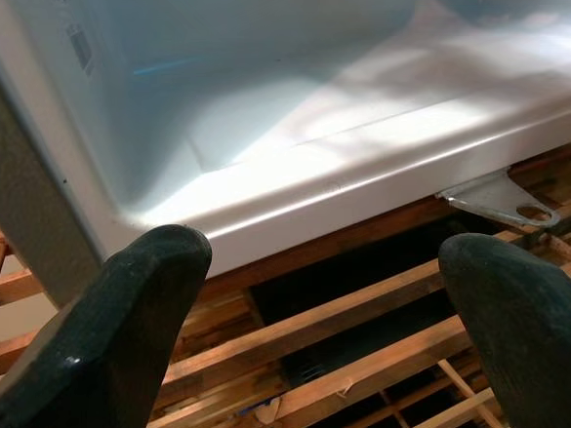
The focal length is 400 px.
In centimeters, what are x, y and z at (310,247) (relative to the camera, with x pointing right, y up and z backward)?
(1.3, -1.8, -20.9)

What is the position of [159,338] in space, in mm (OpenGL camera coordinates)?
(-24, -24, -77)

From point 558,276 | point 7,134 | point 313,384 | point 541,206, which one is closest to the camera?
point 558,276

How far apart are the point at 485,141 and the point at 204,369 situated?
7.22 inches

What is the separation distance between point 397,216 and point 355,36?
0.21m

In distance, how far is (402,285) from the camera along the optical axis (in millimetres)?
196

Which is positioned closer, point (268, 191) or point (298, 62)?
point (268, 191)

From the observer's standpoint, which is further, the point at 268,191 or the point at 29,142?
the point at 268,191

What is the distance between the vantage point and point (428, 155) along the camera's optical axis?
20.5cm

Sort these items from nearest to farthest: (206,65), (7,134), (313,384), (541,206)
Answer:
(7,134) < (313,384) < (541,206) < (206,65)

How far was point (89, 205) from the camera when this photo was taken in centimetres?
14.6

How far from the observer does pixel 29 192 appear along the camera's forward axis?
134 mm

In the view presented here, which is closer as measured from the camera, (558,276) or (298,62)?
(558,276)

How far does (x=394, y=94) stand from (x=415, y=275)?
0.12 m

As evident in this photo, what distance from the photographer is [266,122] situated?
0.790 ft

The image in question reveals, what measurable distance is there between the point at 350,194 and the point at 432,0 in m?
0.27

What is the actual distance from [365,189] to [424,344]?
7.6 cm

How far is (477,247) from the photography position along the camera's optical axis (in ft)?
0.28

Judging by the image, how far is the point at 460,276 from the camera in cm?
9.2

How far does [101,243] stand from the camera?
0.16m

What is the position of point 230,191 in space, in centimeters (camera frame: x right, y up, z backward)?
(-2.5, 1.0, -18.4)

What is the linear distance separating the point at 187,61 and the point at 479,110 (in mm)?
223

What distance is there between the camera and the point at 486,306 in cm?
8.1
